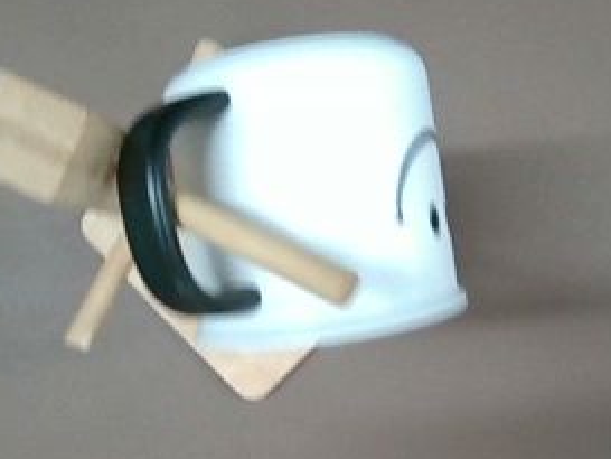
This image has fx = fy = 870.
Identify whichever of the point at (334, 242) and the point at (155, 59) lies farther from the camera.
point at (155, 59)
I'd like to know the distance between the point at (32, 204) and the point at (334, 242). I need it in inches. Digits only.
14.9
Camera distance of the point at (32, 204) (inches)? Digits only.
22.8
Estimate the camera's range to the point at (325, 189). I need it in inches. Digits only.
9.8
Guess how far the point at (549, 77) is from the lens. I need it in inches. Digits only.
21.5
